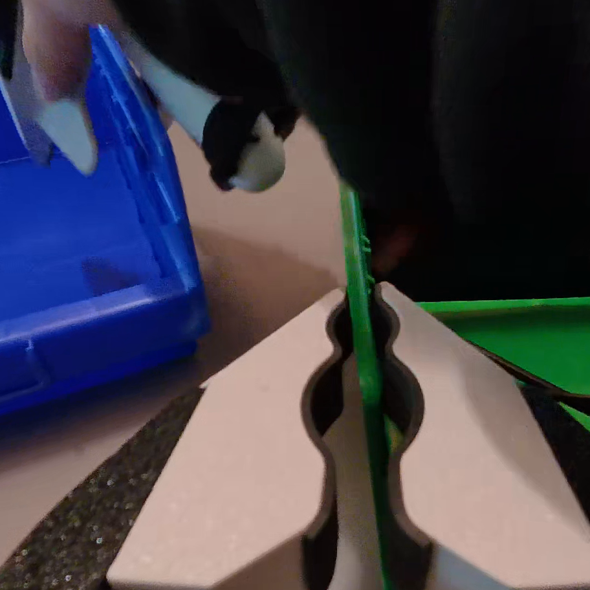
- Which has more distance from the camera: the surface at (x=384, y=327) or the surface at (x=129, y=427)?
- The surface at (x=129, y=427).
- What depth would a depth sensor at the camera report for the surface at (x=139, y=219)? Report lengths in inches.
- 14.1 inches.
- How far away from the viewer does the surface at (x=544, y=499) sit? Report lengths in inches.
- 2.7 inches.
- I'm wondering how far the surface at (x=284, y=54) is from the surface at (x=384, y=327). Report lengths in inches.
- 2.3 inches.
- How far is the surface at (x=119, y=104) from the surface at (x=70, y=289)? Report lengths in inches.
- 4.0 inches.
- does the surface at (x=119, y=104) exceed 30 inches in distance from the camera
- No.
